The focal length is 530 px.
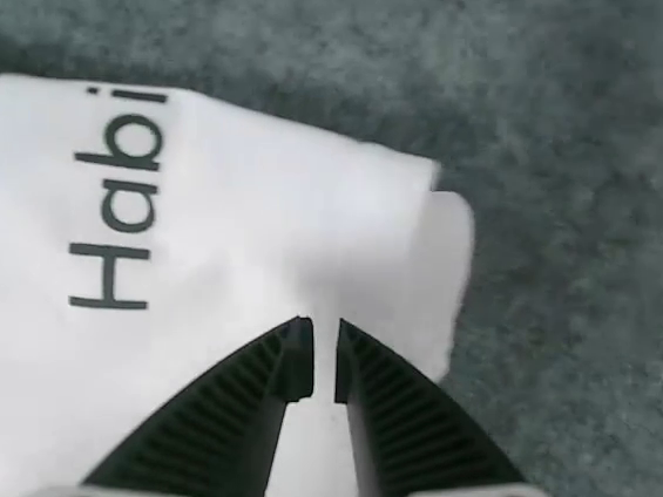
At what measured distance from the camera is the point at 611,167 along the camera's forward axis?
15.5 cm

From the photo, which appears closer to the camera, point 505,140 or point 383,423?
point 383,423

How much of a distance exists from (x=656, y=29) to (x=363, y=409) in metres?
0.135

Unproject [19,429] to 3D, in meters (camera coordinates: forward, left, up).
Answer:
(0.159, 0.092, -0.053)

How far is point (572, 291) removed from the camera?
0.536 ft

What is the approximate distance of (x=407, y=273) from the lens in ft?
0.508

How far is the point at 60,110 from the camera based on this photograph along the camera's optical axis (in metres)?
0.136

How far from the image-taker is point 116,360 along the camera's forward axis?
16.0 cm

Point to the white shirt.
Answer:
(198, 319)

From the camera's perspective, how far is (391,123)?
147 millimetres

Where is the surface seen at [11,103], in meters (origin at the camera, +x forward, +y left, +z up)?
(0.133, 0.079, 0.036)

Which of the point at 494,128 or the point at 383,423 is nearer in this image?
the point at 383,423

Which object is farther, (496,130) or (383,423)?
(496,130)

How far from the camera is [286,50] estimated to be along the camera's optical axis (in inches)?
5.48

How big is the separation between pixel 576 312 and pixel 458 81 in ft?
0.267

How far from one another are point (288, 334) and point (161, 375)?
52 mm

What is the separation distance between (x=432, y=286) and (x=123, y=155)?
9.5 cm

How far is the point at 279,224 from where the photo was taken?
0.146 metres
